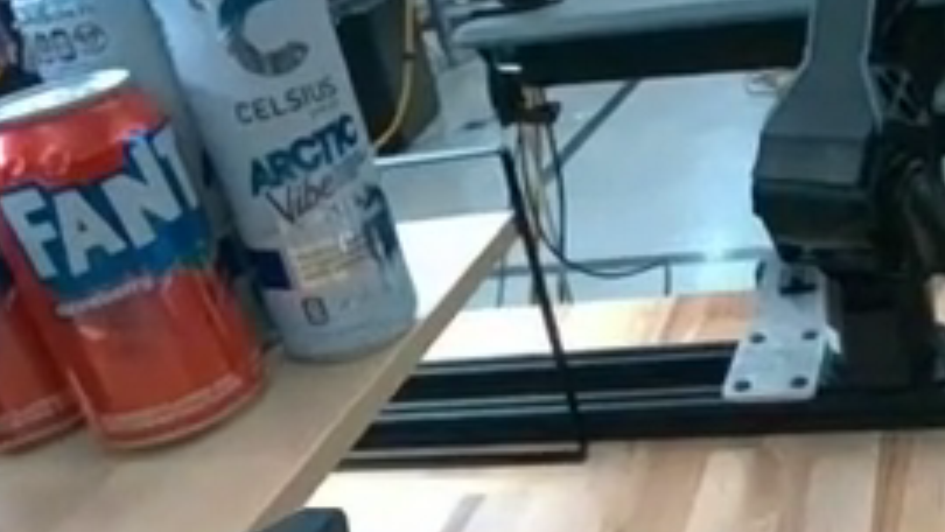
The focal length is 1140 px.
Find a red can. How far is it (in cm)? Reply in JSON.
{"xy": [85, 183], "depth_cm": 35.6}
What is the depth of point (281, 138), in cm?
40.2
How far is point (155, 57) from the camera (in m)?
0.402
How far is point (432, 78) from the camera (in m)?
4.648
